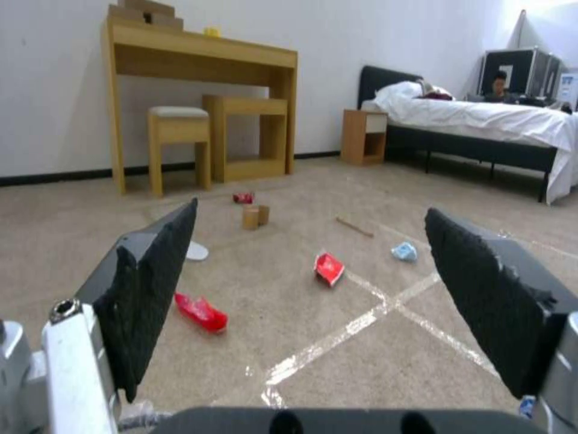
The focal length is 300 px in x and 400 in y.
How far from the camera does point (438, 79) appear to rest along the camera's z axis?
451.8 cm

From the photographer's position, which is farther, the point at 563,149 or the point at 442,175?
the point at 442,175

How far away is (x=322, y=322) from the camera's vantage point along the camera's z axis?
915 mm

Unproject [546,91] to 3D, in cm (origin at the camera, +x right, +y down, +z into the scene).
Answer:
(456.6, -160.0, 514.1)

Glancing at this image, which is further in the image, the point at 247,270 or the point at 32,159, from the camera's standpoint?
the point at 32,159

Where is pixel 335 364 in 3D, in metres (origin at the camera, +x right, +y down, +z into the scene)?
(0.123, 0.302, 0.775)

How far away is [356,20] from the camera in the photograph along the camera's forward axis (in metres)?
3.319

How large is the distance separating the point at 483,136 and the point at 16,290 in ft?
10.375

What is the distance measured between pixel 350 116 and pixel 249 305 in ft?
8.196

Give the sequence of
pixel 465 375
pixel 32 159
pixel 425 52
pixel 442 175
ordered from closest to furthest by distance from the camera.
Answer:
pixel 465 375
pixel 32 159
pixel 442 175
pixel 425 52

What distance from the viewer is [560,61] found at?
5241 mm

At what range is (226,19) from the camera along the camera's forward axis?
2.455 meters

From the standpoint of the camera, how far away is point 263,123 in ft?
8.815

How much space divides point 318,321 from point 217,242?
62.5 centimetres

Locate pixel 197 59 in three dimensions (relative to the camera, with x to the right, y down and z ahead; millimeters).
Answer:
(-668, -844, 2137)

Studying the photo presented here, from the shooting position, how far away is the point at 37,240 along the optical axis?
125.6 cm

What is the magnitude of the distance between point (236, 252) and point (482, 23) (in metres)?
5.756

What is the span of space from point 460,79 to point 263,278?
5200 mm

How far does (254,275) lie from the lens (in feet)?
3.696

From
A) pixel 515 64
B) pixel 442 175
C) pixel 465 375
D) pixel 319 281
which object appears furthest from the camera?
pixel 515 64

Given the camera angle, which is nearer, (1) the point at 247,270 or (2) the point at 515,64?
(1) the point at 247,270

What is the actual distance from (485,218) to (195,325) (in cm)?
185.2

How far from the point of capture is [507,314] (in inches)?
3.25
